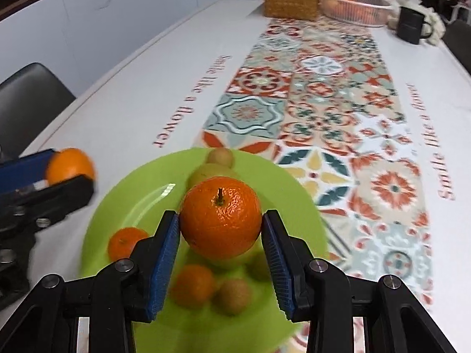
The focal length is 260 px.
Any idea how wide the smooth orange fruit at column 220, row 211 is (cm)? About 3.9 centimetres
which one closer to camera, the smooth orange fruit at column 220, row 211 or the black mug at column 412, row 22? The smooth orange fruit
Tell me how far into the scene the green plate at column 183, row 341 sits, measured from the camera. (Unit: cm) About 15.0 centimetres
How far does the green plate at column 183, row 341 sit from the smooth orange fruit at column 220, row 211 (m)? About 0.125 metres
